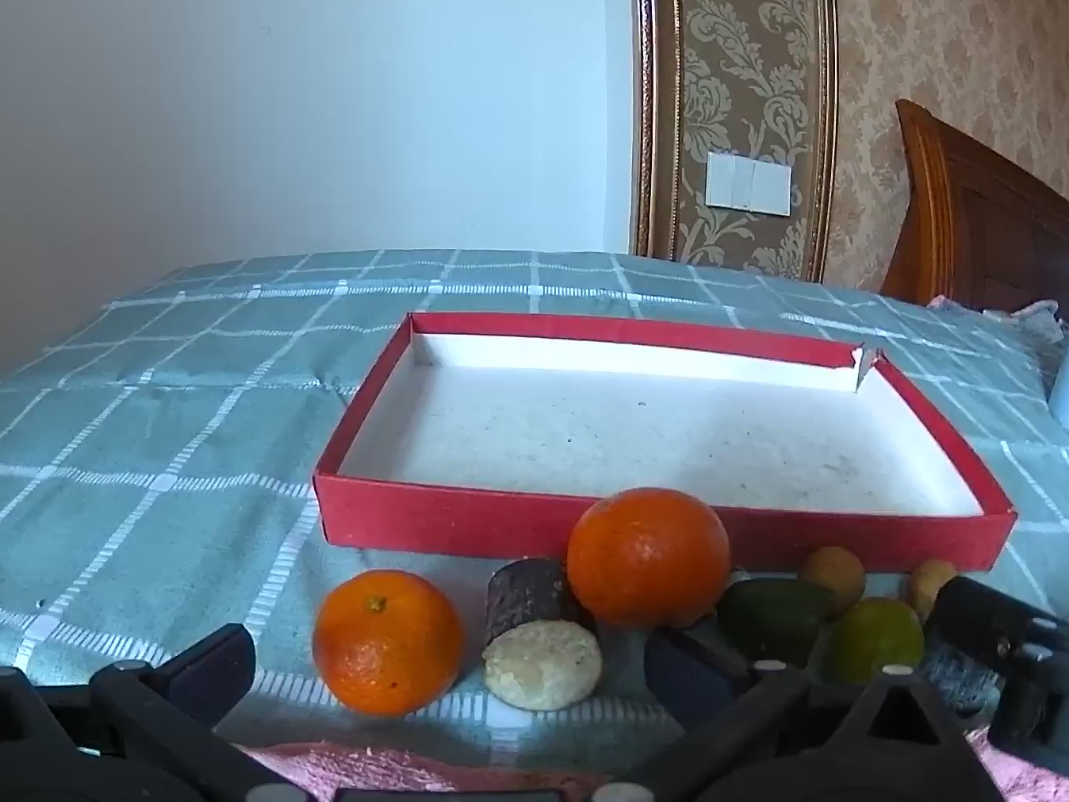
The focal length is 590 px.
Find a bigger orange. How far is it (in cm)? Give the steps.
Position in the image: (388, 636)
Edges: (322, 677), (453, 606)
Size in pixels = √((453 − 322)² + (677 − 606)²) = 149 px
Physical size ≈ 4.1 cm
Depth = focal length × physical size ÷ size in pixels = 590 × 4.1 ÷ 149 = 16.2 cm
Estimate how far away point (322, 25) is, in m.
0.660
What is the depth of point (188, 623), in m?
0.196
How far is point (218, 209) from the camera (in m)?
0.800
